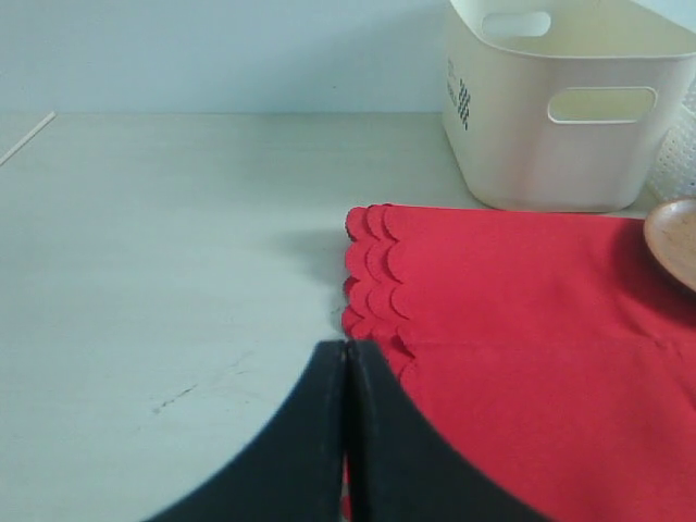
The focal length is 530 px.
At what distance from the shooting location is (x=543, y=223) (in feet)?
1.438

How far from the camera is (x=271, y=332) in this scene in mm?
363

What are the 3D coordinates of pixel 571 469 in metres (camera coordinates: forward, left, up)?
(0.277, -0.116, -0.119)

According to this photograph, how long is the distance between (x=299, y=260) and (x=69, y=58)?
41.4cm

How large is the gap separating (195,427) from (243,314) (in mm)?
91

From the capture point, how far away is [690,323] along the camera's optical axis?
36.0cm

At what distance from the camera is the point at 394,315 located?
0.365 metres

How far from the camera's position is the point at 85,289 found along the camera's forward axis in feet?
1.314

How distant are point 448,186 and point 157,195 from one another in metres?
0.279

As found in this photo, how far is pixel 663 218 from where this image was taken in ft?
1.443

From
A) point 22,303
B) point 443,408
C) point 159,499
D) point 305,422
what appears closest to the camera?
point 305,422

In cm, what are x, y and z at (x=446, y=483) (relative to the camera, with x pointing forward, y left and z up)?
(6.7, -1.2, -3.0)

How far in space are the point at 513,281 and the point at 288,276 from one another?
0.551 feet

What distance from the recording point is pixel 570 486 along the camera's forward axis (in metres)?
0.270

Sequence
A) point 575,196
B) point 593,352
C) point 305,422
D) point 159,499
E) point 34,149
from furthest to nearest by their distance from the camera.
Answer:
point 34,149 → point 575,196 → point 593,352 → point 159,499 → point 305,422

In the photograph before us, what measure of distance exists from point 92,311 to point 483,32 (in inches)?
19.41

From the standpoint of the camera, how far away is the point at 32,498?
0.893ft

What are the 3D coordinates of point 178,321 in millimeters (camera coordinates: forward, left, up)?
(373, 116, -59)

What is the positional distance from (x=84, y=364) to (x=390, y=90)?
1.498 ft

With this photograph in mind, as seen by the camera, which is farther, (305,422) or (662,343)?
(662,343)

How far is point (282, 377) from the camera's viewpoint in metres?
0.332

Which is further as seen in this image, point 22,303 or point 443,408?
point 22,303

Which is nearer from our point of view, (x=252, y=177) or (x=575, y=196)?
(x=575, y=196)
